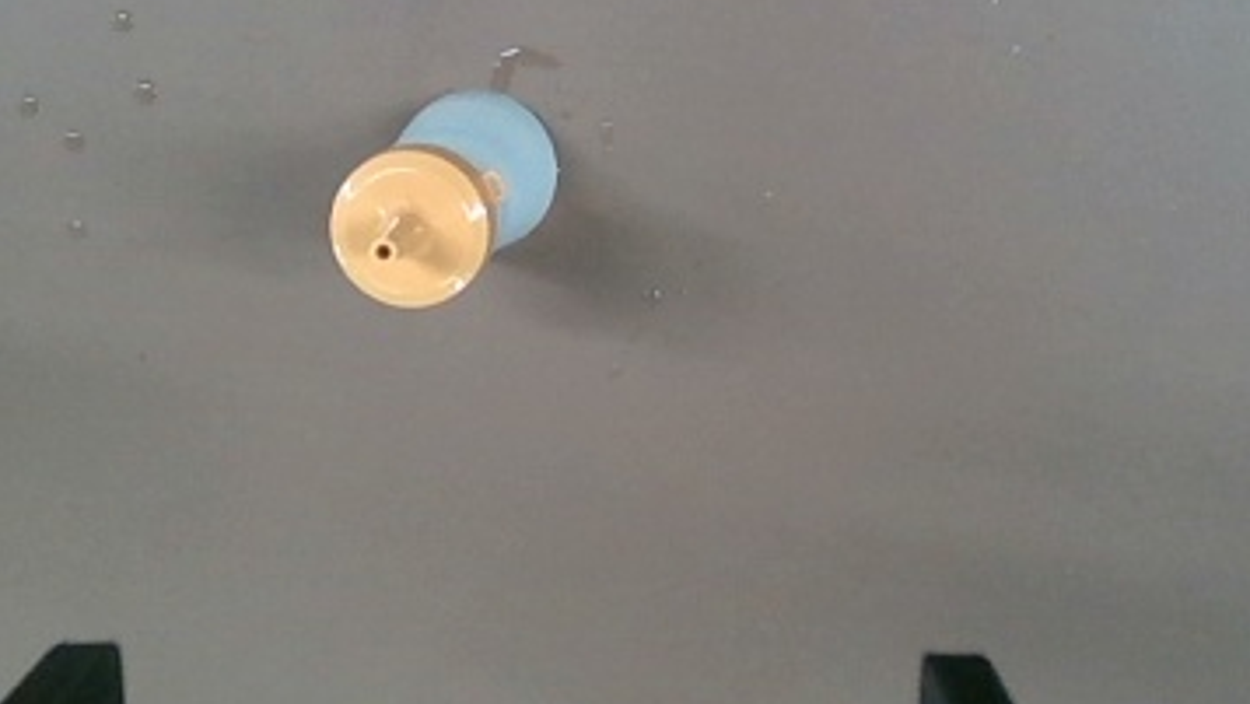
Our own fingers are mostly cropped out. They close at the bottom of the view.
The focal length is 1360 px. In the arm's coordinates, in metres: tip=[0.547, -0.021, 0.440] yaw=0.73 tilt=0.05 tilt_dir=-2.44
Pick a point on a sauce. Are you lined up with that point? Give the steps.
Sauce: pixel (421, 208)
Going straight down, the gripper lands at: (635, 207)
Offset right in the image ≈ -0.066 m
Offset up in the image ≈ 0.021 m
Image right, in the arm's axes = (cos(yaw), sin(yaw)) = (cos(0.73), sin(0.73)) = (0.745, 0.667)
Image up, in the arm's axes = (-sin(yaw), cos(yaw)) = (-0.667, 0.745)
Move = offset right × image right + offset up × image up = -0.066 × (0.745, 0.667) + 0.021 × (-0.667, 0.745) = (-0.063, -0.028) m
Target = tip + move = (0.547, -0.021) + (-0.063, -0.028) = (0.484, -0.049) m
Distance to move = √((-0.063)² + (-0.028)²) = 0.069 m
Lined up (within 0.02 m)? 0.069 ≥ 0.02, so no
